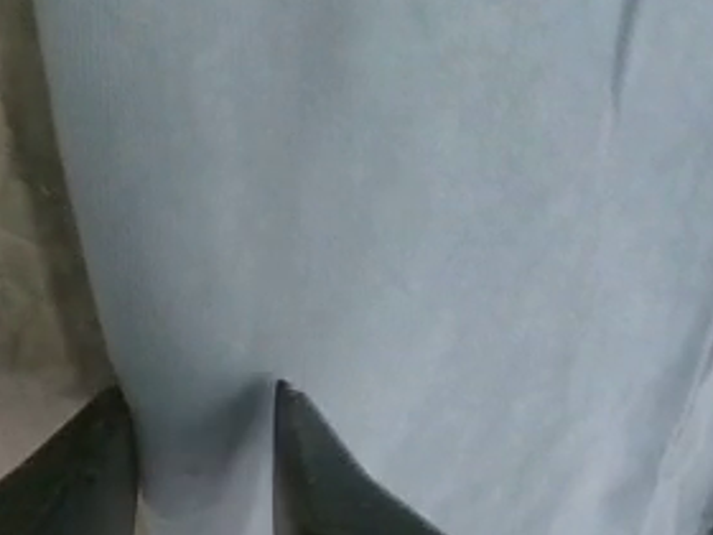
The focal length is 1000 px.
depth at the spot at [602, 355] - 19 centimetres.
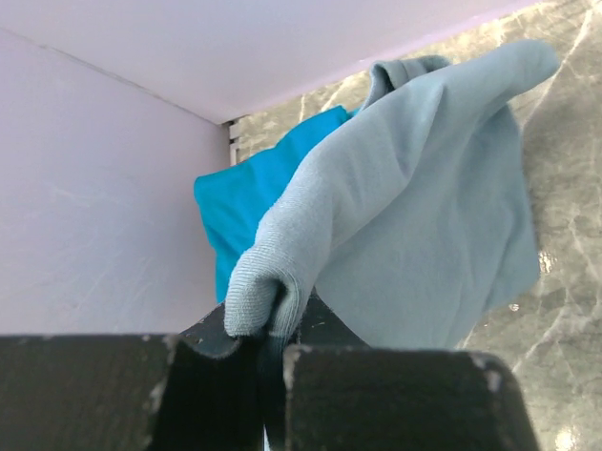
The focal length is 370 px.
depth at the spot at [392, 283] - 20 centimetres.
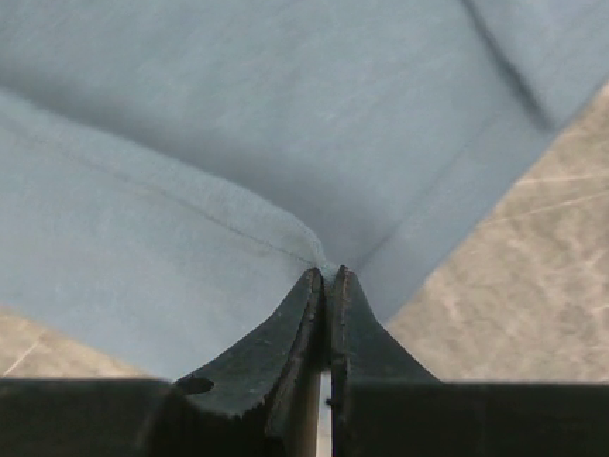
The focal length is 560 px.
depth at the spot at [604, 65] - 20 centimetres.
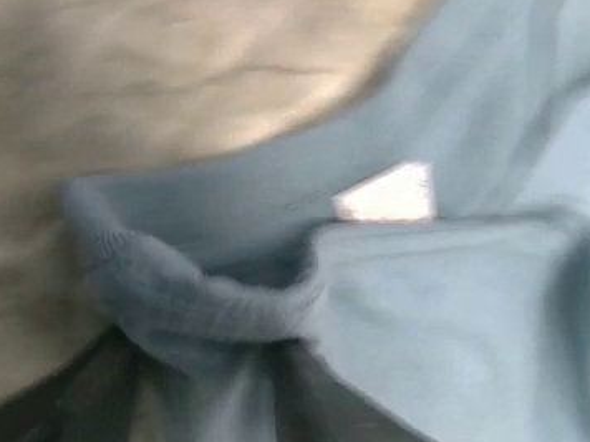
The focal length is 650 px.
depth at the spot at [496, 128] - 19 centimetres.
